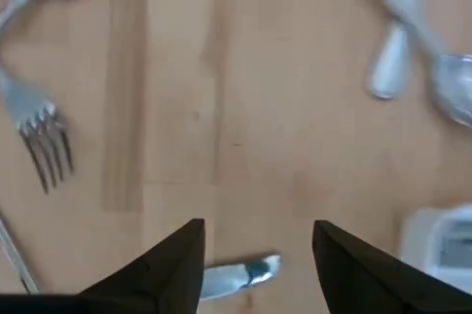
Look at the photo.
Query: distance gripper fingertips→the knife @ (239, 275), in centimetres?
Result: About 10.3 cm from the knife @ (239, 275).
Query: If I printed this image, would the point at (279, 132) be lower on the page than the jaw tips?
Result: No.
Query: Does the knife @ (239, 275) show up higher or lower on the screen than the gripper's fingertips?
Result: The knife @ (239, 275) is lower in the image.
